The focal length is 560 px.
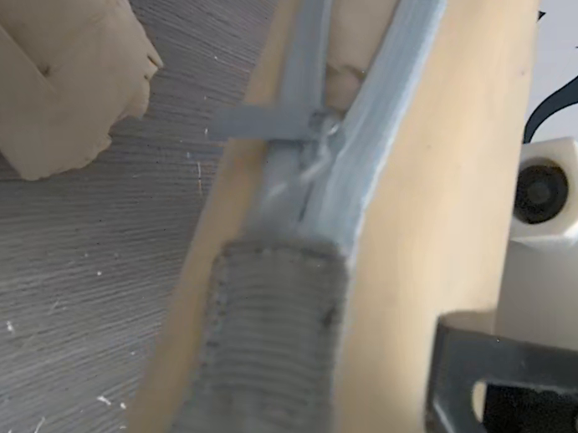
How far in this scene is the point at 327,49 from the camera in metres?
0.10

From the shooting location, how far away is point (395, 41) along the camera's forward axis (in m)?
0.11

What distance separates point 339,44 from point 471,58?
0.03 metres

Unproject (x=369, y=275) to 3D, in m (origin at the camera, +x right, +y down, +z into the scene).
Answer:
(0.013, 0.008, 0.091)

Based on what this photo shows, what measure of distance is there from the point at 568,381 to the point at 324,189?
0.285 feet

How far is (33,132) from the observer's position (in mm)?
159

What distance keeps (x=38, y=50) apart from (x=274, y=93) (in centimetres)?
8.5

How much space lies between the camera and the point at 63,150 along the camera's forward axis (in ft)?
0.55

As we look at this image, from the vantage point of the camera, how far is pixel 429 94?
0.11 m

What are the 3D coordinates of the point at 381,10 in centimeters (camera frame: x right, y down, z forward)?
(1.8, -3.8, 10.8)

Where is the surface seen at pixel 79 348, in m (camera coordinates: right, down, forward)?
(-0.084, 0.048, 0.226)

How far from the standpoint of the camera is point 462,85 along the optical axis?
0.11 m

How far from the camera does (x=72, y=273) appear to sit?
0.726 ft

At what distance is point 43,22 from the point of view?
146mm

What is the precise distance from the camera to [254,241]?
0.09 metres
